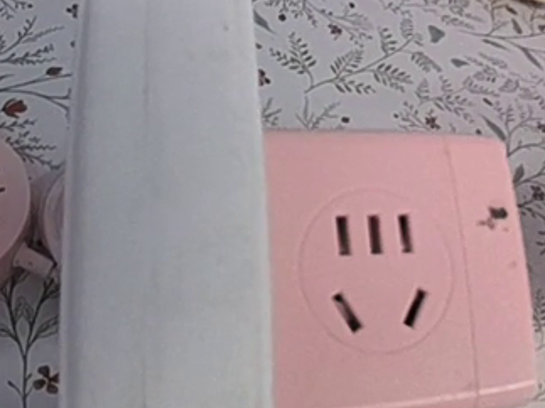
Estimate how far from the lens the spot at pixel column 183, row 346 is. Answer in mm. No need to be exact.

74

Tell me how far into the scene the spot at pixel column 37, row 5 sits, measured from the camera. Answer in mm. No need to be exact.

380

Let me know the depth of the spot at pixel column 186, row 306. Answer in mm. No need to be exact.

75

Which has the larger distance to the camera, the spot at pixel column 149, row 391 or the spot at pixel column 26, row 327?

spot at pixel column 26, row 327

Compute the depth of the spot at pixel column 510, row 292 in camera coordinates. Answer in mm. No need to be exact.

109

Looking at this photo, what's the depth of the spot at pixel column 237, row 154 in mm? No need to be exact.

82

Distance between the spot at pixel column 186, row 306 and the spot at pixel column 183, row 346 please
Answer in mm. No need to be exact.

5

Work out how far the spot at pixel column 37, row 5 is from the spot at pixel column 149, row 391. Answer in mm. No need to be exact.

386

